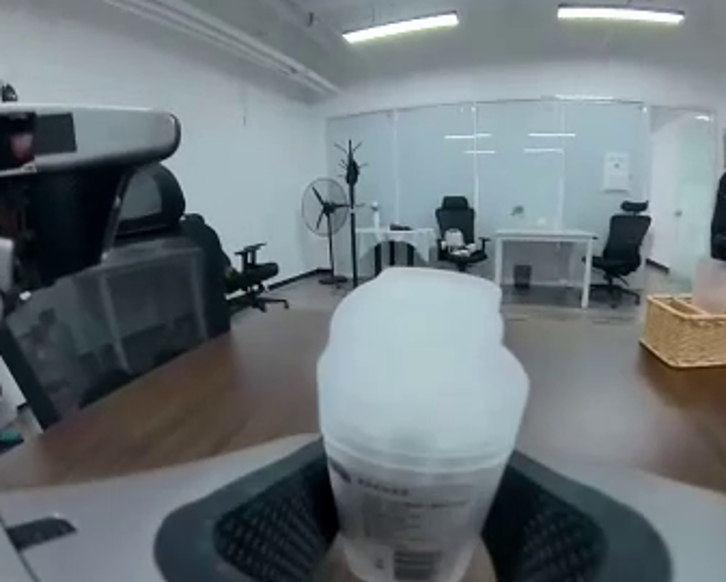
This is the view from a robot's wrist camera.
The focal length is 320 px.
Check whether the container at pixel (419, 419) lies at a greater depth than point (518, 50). no
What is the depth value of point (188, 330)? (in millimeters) 661
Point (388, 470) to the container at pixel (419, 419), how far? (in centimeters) 1.7
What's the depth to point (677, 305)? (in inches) 16.2
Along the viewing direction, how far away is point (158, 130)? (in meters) 0.140
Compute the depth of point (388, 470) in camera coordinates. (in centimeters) 7.9
